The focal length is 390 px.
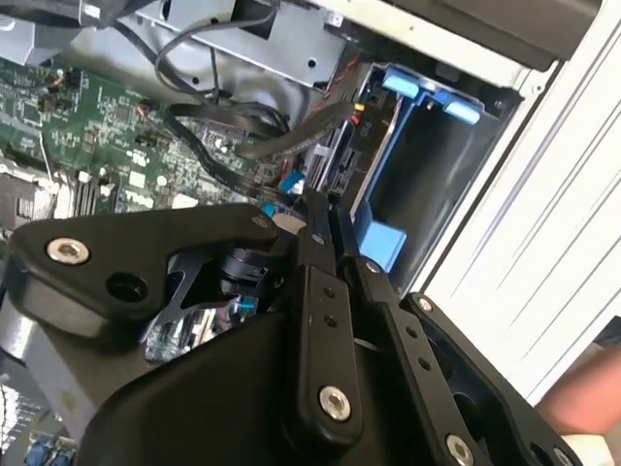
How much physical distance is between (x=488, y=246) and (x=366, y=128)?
0.25 meters

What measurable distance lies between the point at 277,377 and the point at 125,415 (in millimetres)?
28

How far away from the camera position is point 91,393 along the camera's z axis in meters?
0.06

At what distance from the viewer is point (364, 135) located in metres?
0.20

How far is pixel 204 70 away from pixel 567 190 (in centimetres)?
34.3

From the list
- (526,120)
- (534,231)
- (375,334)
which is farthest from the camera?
(534,231)

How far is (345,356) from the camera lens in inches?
3.04

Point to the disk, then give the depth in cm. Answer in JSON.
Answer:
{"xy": [374, 146], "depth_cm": 20.0}

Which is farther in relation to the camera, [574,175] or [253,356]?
[574,175]

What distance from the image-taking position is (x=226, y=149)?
0.34 metres

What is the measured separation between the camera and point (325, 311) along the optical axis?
87mm

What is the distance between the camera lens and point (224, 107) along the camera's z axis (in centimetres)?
31.7

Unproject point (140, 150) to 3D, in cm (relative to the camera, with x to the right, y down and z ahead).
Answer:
(-15.1, -7.2, 34.3)

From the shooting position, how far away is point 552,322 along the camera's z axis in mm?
415

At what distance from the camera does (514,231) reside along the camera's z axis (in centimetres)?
37.3

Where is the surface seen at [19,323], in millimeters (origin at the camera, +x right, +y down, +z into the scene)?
(-51, 16, 67)

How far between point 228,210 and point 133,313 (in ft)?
0.16

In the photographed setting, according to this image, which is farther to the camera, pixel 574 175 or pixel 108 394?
pixel 574 175
